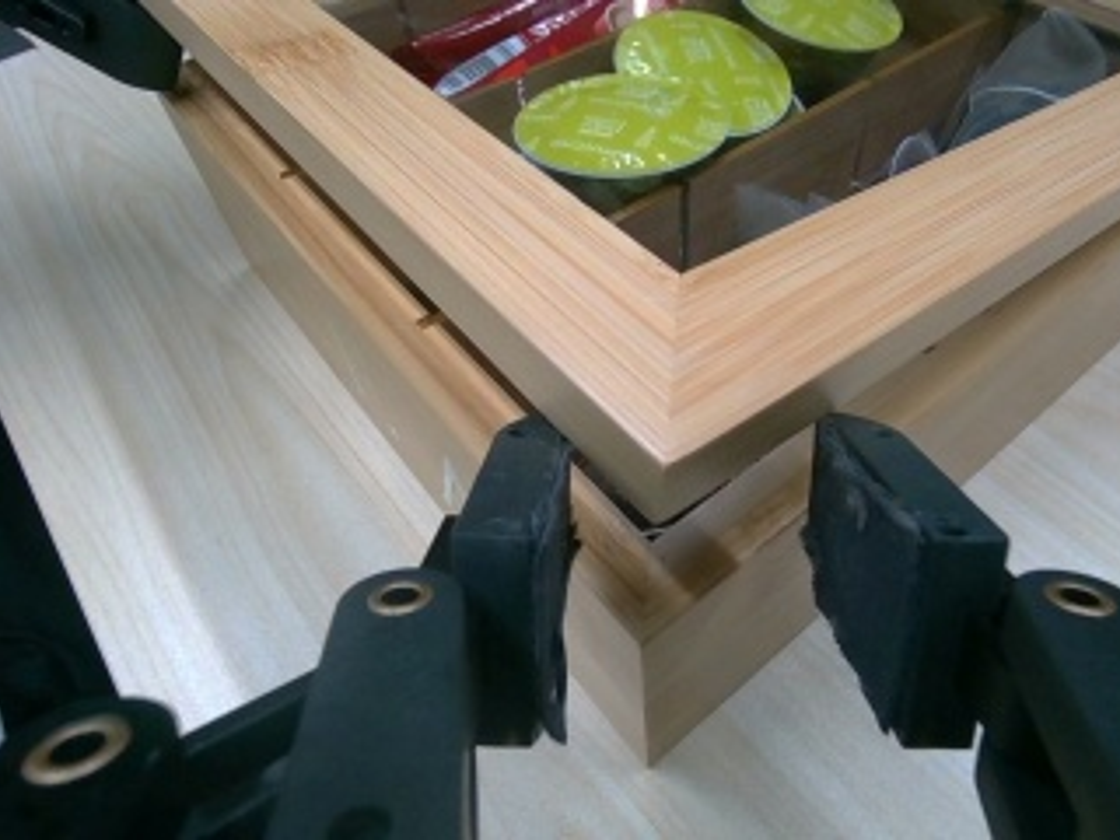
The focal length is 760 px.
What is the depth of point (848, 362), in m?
0.094
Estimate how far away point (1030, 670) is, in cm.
6.2
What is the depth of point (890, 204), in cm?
12.3
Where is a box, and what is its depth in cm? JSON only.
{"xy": [922, 309], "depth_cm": 9.9}
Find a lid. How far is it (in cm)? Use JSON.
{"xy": [607, 127], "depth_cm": 18.2}
